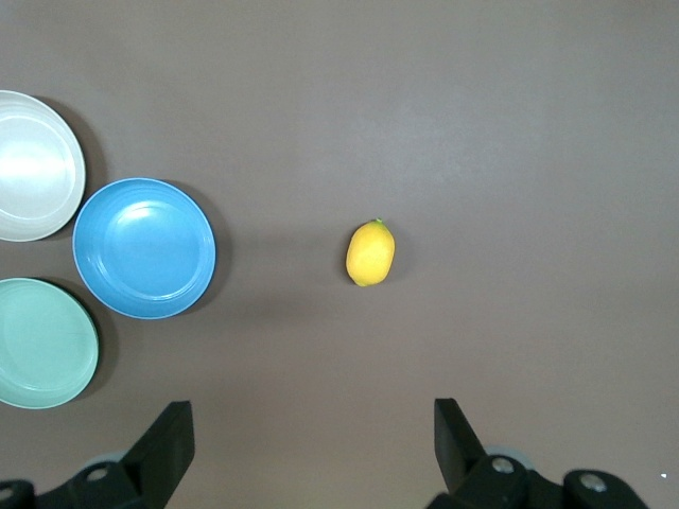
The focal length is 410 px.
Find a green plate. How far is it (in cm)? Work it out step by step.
Position in the image: (41, 343)
Edges: (49, 282), (49, 407)
Apparent size = 407 - 282 = 125 px
Actual size ~ 19.0 cm
Depth = focal length * actual size / apparent size = 410 * 19.0 / 125 = 62.3 cm
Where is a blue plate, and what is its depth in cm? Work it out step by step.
Position in the image: (145, 247)
Edges: (72, 249), (215, 249)
Apparent size = 215 - 72 = 143 px
Actual size ~ 19.9 cm
Depth = focal length * actual size / apparent size = 410 * 19.9 / 143 = 57.1 cm
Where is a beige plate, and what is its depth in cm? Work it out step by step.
Position in the image: (37, 163)
Edges: (42, 102), (42, 238)
Apparent size = 238 - 102 = 136 px
Actual size ~ 18.5 cm
Depth = focal length * actual size / apparent size = 410 * 18.5 / 136 = 55.8 cm
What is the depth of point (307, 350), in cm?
61.4
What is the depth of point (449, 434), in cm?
12.7
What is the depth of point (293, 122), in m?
0.563
